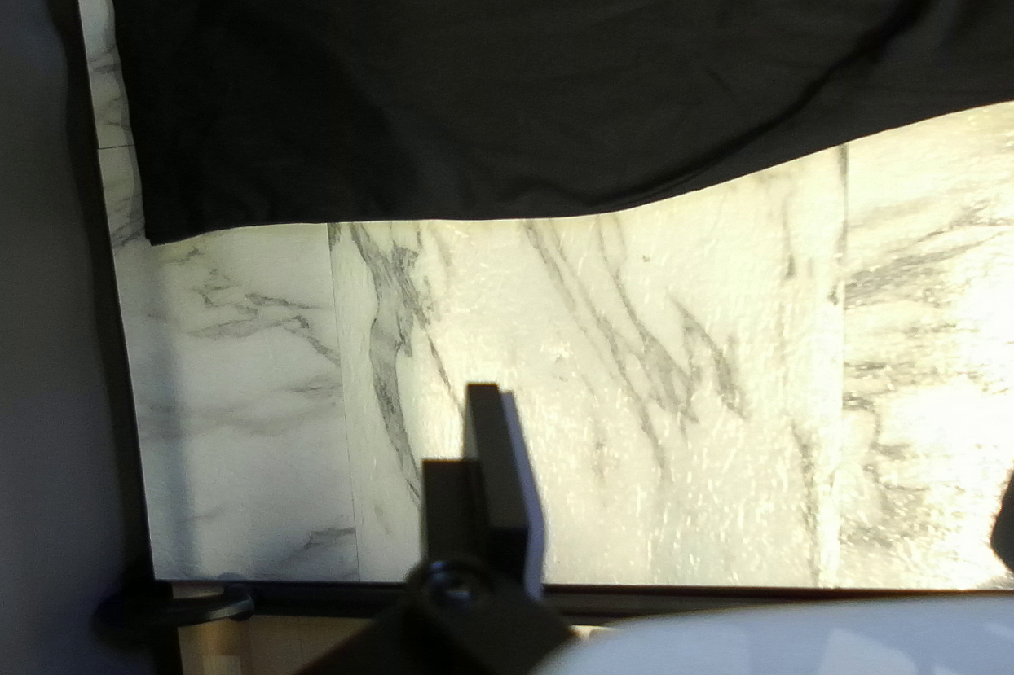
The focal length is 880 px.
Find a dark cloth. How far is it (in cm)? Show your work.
Location: (356, 89)
Edges: (130, 102), (996, 102)
Span in the image = 996 - 130 = 866 px
Real span ~ 50.7 cm
Depth = focal length * real span / span in the image = 880 * 50.7 / 866 = 51.5 cm
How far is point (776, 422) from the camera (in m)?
0.53
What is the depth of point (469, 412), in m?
0.13
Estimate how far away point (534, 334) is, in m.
0.55
